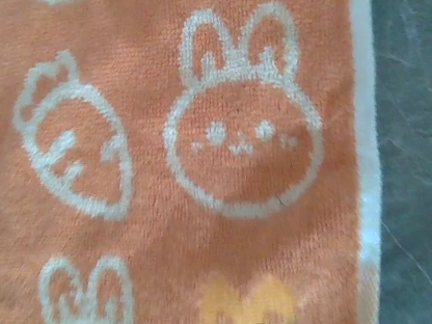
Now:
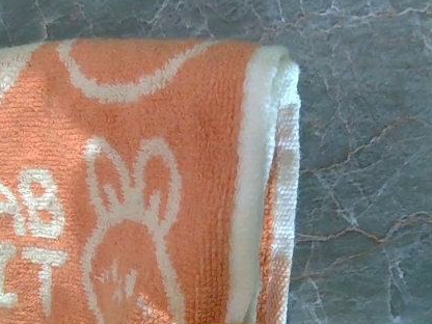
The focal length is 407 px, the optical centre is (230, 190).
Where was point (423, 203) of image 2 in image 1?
out of view
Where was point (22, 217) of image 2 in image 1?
out of view
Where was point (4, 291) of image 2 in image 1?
out of view
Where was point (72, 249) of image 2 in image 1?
out of view
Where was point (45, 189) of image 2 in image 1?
out of view
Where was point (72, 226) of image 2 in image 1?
out of view
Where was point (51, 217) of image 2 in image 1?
out of view
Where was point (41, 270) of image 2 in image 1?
out of view
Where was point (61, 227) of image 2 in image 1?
out of view
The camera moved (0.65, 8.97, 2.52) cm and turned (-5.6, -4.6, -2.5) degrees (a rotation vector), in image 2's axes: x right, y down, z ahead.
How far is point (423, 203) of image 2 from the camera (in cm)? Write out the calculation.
In image 1: out of view, so can't triangulate
Depth ≈ 10.8 cm
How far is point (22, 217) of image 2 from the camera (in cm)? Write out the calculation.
In image 1: out of view, so can't triangulate
Depth ≈ 13.1 cm
